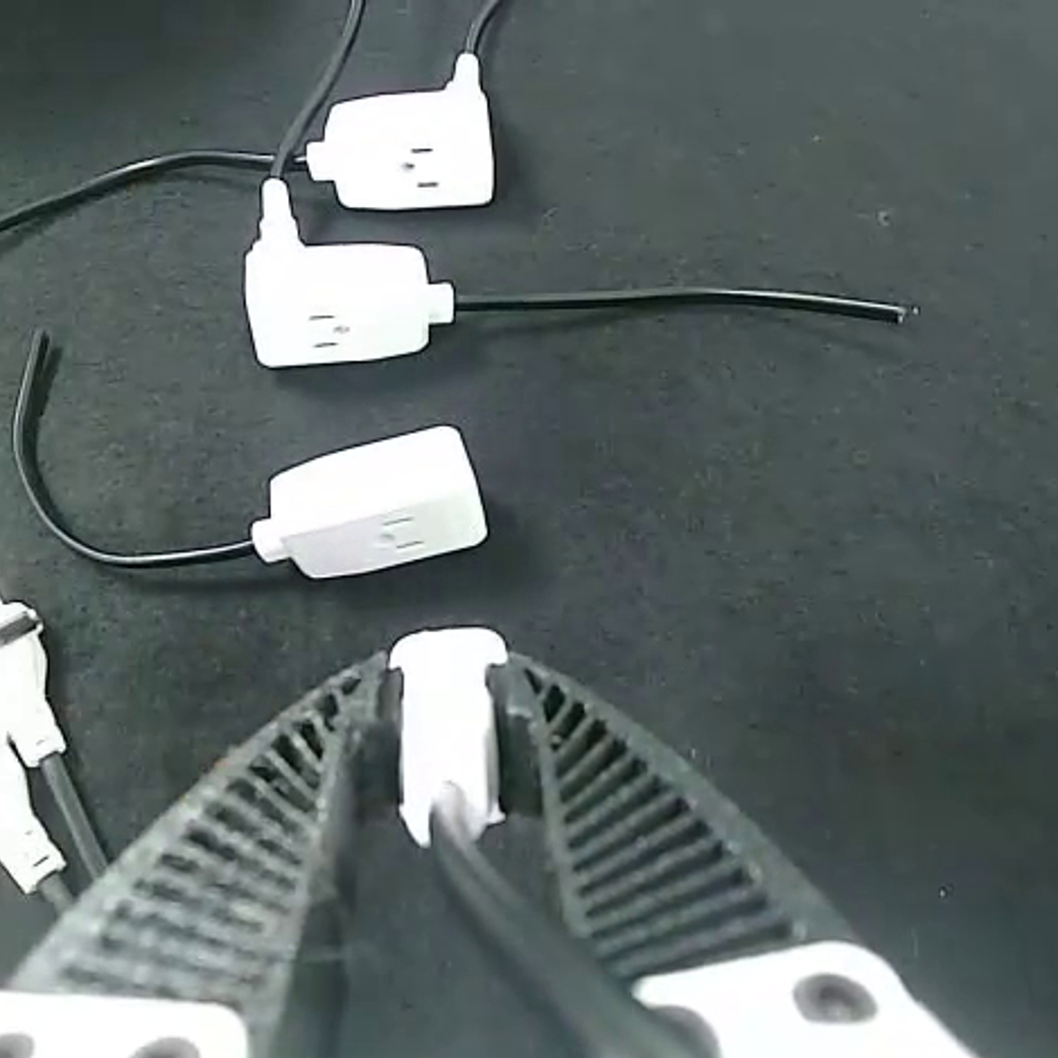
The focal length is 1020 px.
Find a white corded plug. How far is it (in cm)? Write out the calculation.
Pixel: (445, 747)
Opposite edges: (399, 740), (496, 733)
Apparent span = sqrt((496 - 399)^2 + (740 - 733)^2) = 97 px
Real span: about 1.2 cm
Distance from the camera = focal length * real span / apparent span = 1020 * 1.2 / 97 = 12.6 cm
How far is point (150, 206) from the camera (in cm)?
31.8
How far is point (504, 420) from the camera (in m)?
0.274
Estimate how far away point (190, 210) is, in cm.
31.6
